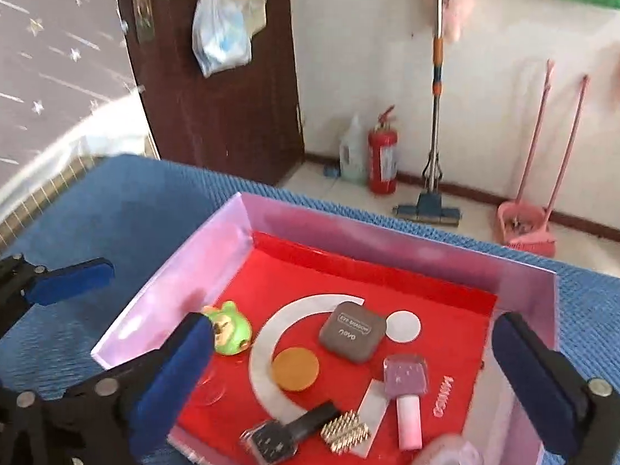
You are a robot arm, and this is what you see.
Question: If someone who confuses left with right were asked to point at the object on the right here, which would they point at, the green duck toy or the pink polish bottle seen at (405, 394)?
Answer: the green duck toy

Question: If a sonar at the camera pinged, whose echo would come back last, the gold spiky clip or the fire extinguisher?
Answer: the fire extinguisher

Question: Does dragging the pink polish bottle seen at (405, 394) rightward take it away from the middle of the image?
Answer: yes

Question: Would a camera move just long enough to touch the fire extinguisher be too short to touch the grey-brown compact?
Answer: no

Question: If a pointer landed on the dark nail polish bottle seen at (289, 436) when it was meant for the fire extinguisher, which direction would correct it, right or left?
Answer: right

